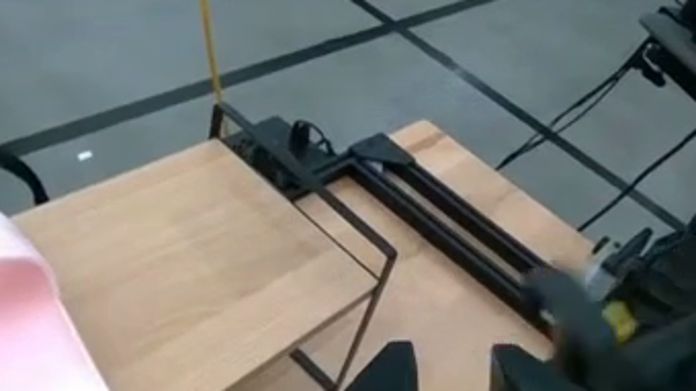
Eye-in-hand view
When point (125, 314) and point (631, 179) are compared by distance to the camera, the closer is point (125, 314).
Looking through the camera, point (166, 13) is about 8.5 feet away.
Looking through the camera, point (234, 291) is about 1.6 feet away.
The camera is separated from point (179, 117) by 7.1 feet.
The scene depth at point (19, 101) is 6.7 feet.
The distance from the camera to point (101, 121) is 6.8 feet.
